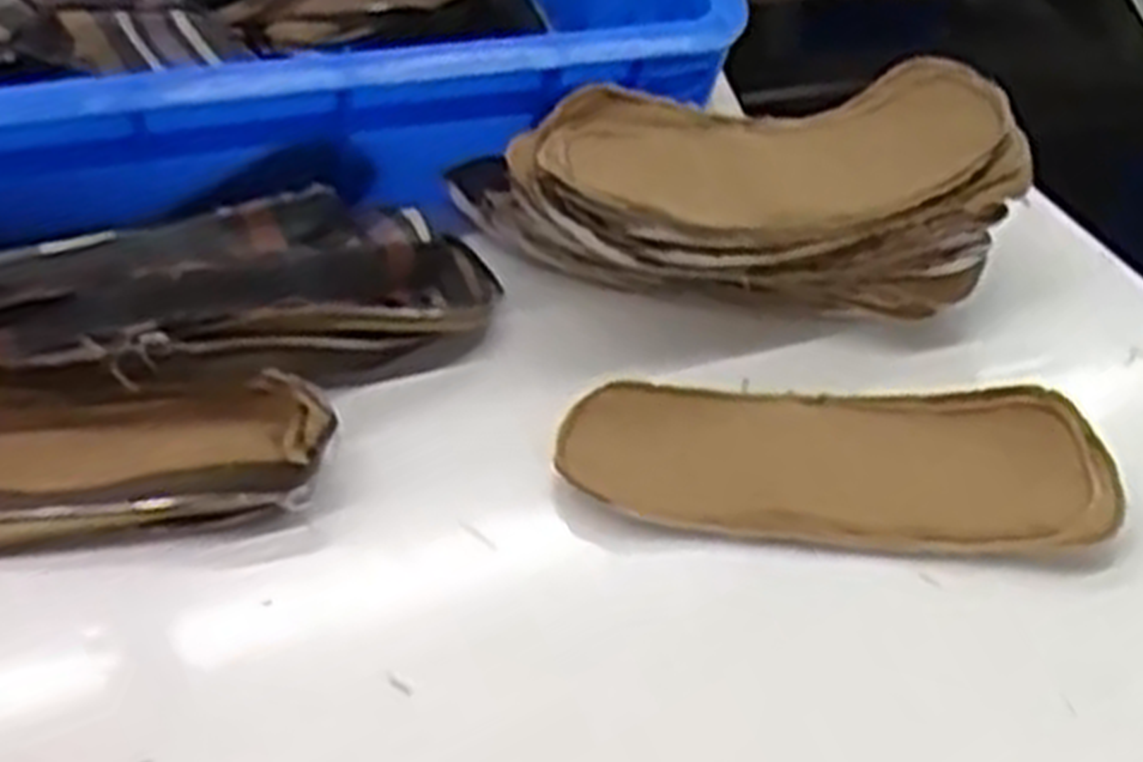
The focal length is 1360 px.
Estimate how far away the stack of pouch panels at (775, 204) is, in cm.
58.4
